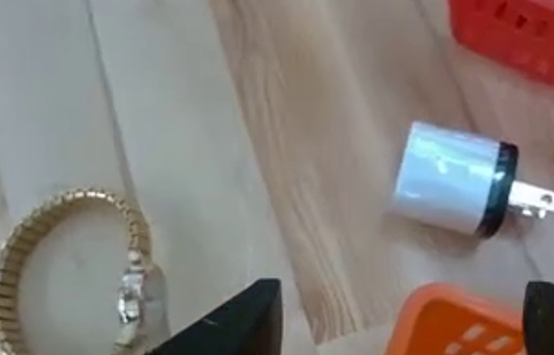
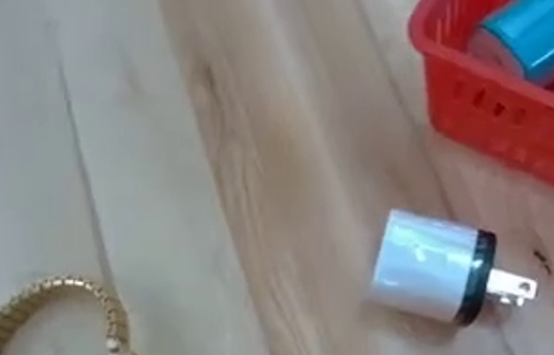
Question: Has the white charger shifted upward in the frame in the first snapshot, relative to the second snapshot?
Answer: yes

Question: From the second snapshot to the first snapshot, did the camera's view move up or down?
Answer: down

